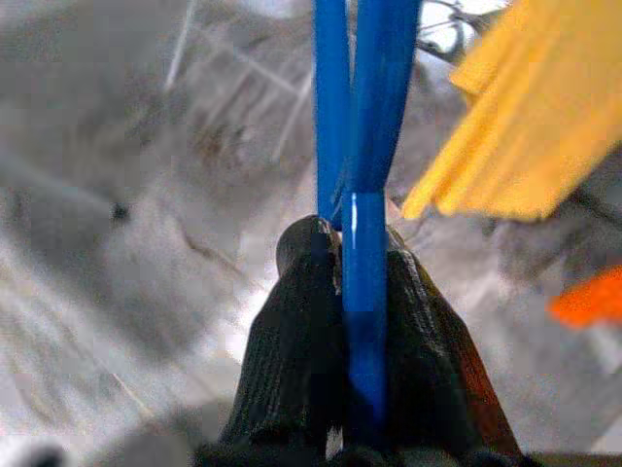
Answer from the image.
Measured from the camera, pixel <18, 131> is 0.901 m away.
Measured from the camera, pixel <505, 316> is 0.901 m away.
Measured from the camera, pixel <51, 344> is 0.733 m away.
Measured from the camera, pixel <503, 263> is 0.979 m away.
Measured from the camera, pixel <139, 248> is 0.840 m away.
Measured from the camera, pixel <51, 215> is 0.844 m away.
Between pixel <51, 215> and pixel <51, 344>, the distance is 0.280 m.
